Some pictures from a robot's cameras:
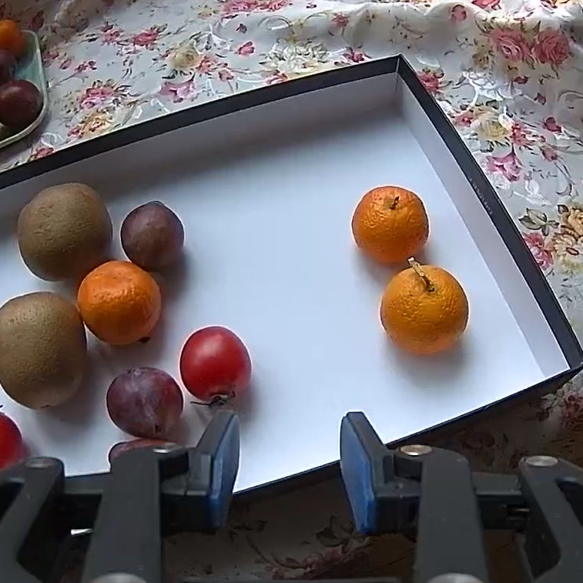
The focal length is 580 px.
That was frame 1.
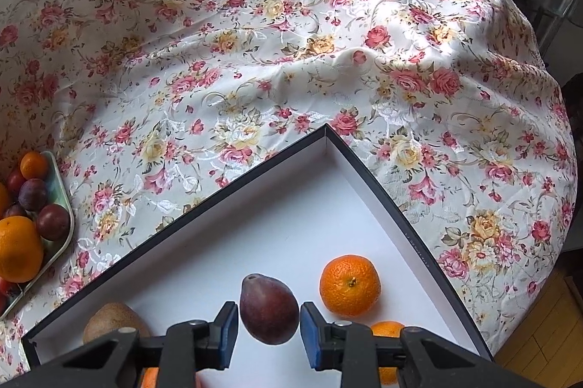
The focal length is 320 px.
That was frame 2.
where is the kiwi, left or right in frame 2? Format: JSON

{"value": "left"}

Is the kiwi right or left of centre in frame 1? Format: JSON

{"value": "left"}

